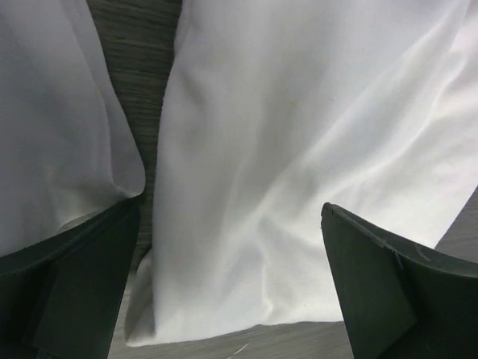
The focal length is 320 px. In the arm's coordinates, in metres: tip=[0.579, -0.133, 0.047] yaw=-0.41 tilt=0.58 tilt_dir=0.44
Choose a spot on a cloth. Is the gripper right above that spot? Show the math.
Cloth: pixel (338, 88)
Where the gripper would land: (229, 205)
Gap right in the image ≈ 0.053 m
Gap up in the image ≈ 0.051 m
Image right, in the arm's axes = (cos(yaw), sin(yaw)) = (cos(-0.41), sin(-0.41)) = (0.917, -0.399)
Image up, in the arm's axes = (-sin(yaw), cos(yaw)) = (0.399, 0.917)
Move = gap right * image right + gap up * image up = 0.053 * (0.917, -0.399) + 0.051 * (0.399, 0.917) = (0.069, 0.026) m
Target = tip + move = (0.579, -0.133) + (0.069, 0.026) = (0.648, -0.107) m
Length of the move = sqrt(0.069^2 + 0.026^2) = 0.074 m
Lined up (within 0.02 m)? 0.074 >= 0.02, so no
